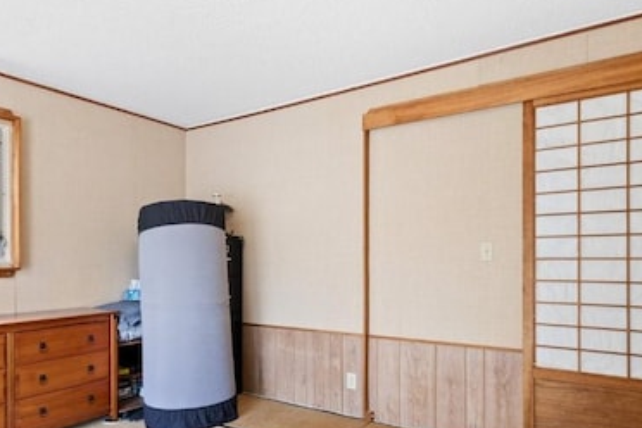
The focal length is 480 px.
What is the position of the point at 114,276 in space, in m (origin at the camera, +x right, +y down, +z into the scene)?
(-1.74, 0.53, 3.78)

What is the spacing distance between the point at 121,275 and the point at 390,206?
2256 mm

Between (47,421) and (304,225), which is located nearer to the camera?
(47,421)

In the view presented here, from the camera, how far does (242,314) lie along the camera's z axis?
4185 millimetres

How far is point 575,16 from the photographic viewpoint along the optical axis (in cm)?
299

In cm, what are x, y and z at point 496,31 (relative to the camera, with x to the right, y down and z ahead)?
(95, -101, 310)

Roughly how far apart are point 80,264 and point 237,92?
184cm

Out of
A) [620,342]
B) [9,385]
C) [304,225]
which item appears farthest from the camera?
[304,225]

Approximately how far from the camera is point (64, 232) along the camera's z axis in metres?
3.42

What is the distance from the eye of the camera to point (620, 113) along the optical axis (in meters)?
3.07

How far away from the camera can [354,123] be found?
382cm

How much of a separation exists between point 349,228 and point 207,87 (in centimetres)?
151

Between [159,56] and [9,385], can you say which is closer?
[9,385]

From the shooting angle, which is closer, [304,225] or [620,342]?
[620,342]

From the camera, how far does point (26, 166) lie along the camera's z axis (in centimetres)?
319

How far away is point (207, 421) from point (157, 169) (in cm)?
231

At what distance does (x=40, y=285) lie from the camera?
3197mm

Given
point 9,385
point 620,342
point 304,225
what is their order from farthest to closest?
point 304,225 → point 620,342 → point 9,385

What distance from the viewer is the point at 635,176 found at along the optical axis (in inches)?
118

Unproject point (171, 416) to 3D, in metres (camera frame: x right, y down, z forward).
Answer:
(-1.02, 1.38, 3.04)

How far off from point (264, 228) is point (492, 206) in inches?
69.6

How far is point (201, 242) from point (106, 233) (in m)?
1.01

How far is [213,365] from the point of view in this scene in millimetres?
3244
